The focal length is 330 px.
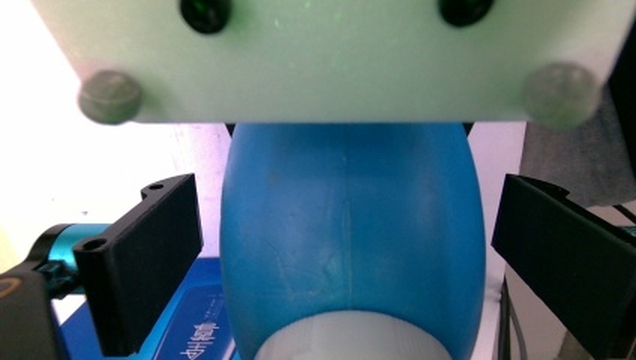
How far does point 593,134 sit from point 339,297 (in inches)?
15.94

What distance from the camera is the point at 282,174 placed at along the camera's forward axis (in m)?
0.06

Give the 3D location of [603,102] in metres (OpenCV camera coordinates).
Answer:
(0.287, -0.078, 0.325)

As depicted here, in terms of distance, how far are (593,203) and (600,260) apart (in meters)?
0.39

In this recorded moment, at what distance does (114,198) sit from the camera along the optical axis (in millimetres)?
310

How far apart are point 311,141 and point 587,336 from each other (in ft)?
0.24

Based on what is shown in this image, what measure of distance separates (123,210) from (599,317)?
0.35m

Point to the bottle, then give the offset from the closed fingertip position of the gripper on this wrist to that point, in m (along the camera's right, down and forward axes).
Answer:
(348, 240), offset (-0.004, 0.004, -0.053)

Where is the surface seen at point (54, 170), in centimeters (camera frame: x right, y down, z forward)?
(-24.6, -0.9, 30.1)

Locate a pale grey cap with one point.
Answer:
[353, 339]

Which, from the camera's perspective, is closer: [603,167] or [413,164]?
[413,164]

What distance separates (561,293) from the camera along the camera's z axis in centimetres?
7.7

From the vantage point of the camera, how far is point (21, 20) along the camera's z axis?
253 mm

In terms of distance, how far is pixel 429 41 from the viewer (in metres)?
0.04

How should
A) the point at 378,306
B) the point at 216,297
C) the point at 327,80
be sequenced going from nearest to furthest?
1. the point at 327,80
2. the point at 378,306
3. the point at 216,297

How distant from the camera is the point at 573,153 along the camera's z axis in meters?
0.35

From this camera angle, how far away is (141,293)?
0.238ft

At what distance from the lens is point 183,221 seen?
92mm

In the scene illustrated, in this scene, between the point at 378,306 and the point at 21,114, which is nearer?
the point at 378,306
